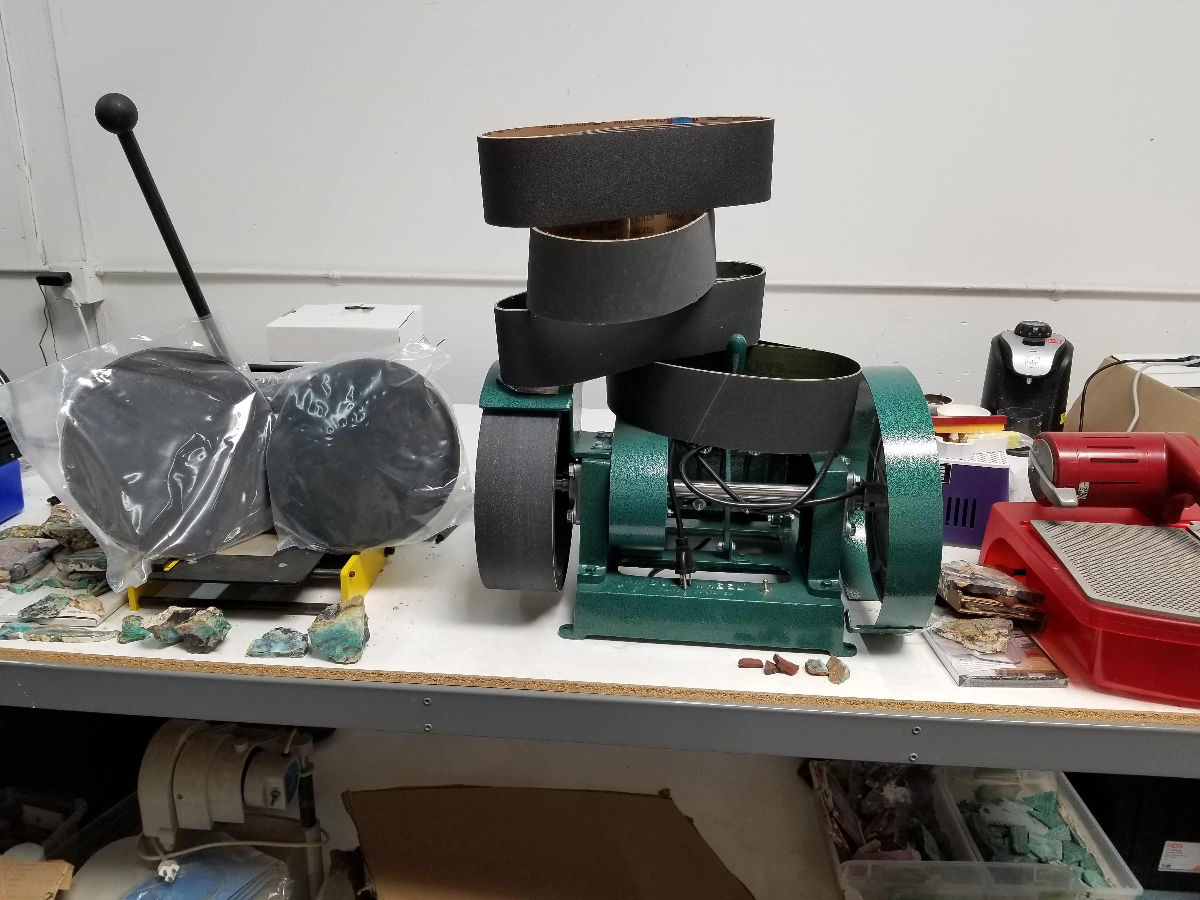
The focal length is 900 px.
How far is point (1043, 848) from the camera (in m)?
1.44
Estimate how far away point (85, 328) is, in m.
2.34
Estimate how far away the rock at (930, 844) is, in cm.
147.0
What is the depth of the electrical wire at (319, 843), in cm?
137.0
